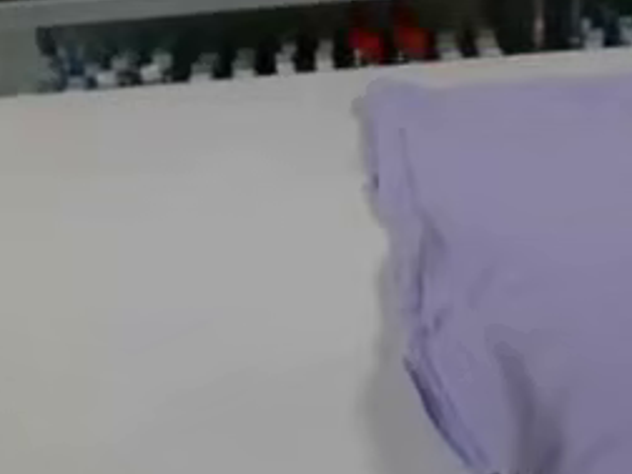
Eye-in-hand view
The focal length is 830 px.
**Question:** Is it the case that the spot at pixel (x=558, y=164) is closer to the camera than the spot at pixel (x=91, y=179)? Write 1 for yes and 0 for no.
**Answer:** 1

**Question:** depth check: the spot at pixel (x=575, y=312) vs the spot at pixel (x=600, y=23), which is farther
**Answer:** The spot at pixel (x=600, y=23).

**Question:** Say the depth of the spot at pixel (x=407, y=322). No need to be exact.
**Answer:** 335 millimeters.

**Question:** Give the depth of the spot at pixel (x=545, y=214) relative to the camera. No need to be exact.
**Answer:** 392 millimeters.

**Question:** Quick sanity check: the spot at pixel (x=344, y=129) more than 300 millimeters out from the camera? Write 1 for yes and 0 for no.
**Answer:** 1

**Question:** Estimate the true distance between the spot at pixel (x=91, y=179) and the spot at pixel (x=600, y=23). No need to be exact.
**Answer:** 1248 millimeters.

